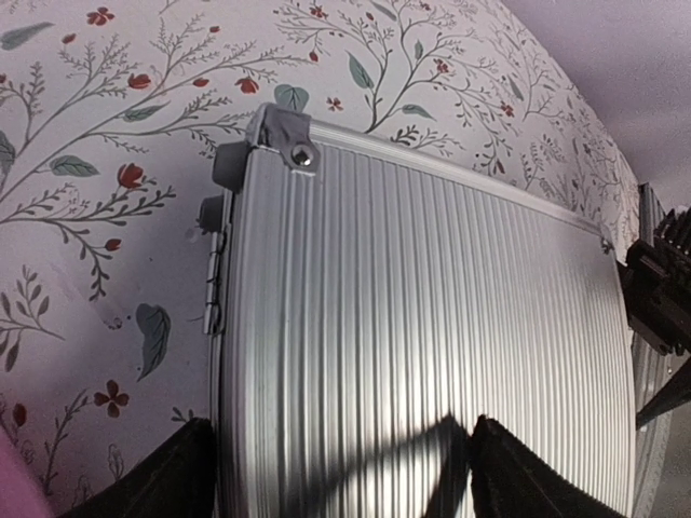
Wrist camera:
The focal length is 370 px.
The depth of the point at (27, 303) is 0.100m.
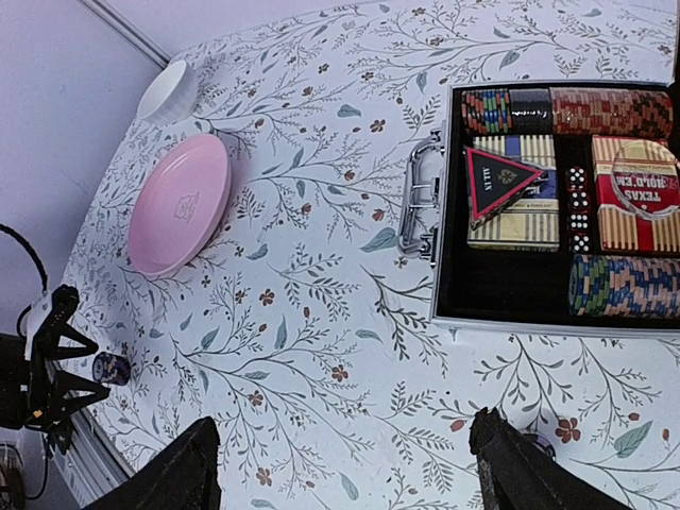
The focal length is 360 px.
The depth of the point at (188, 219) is 0.428m.
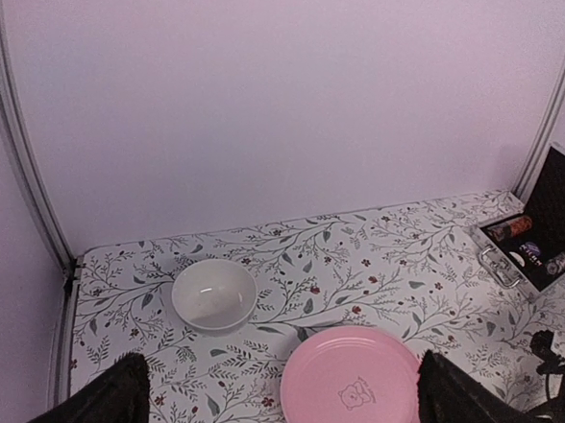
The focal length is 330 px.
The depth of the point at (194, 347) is 0.415m.
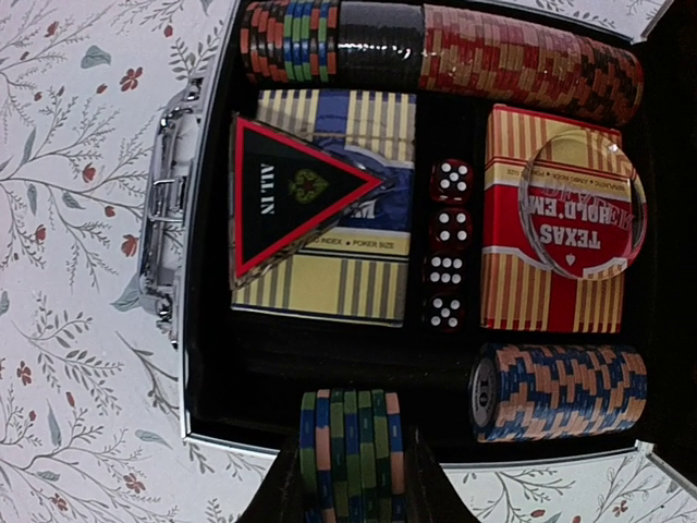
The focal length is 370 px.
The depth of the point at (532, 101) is 0.136m.
